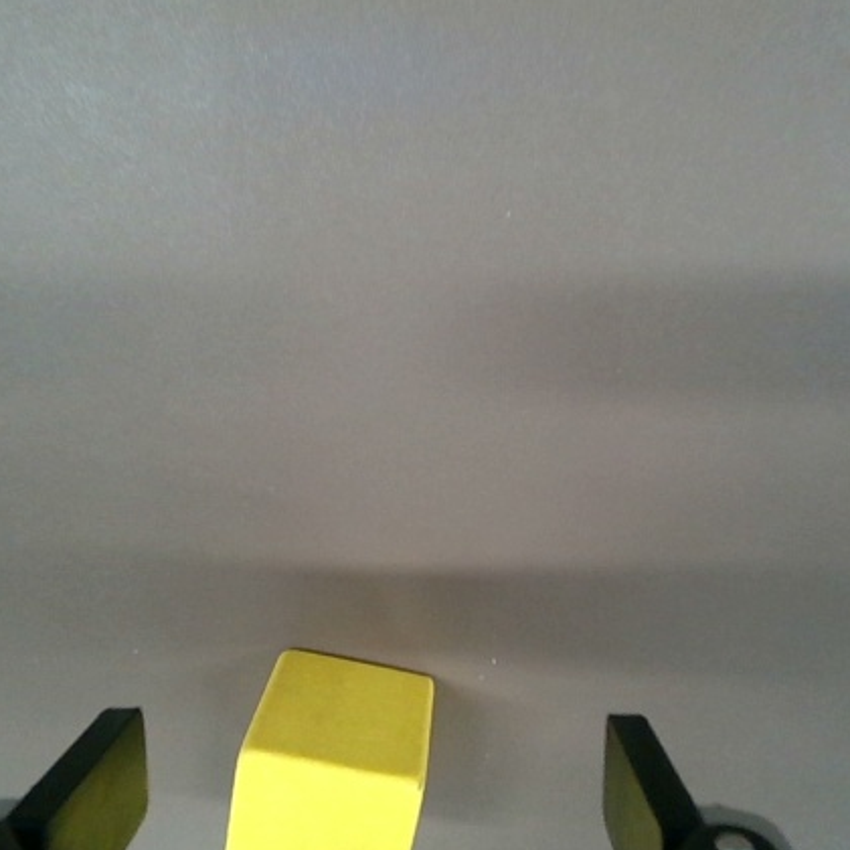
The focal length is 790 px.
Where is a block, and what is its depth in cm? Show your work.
Position in the image: (332, 810)
Edge pixels: (238, 765), (424, 800)
Size in pixels = √((424 - 238)² + (800 - 765)²) = 189 px
True size ≈ 5.0 cm
Depth = focal length · true size / size in pixels = 790 · 5.0 / 189 = 20.9 cm
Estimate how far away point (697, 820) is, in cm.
11.5
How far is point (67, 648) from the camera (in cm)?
25.5
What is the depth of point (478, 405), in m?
0.219
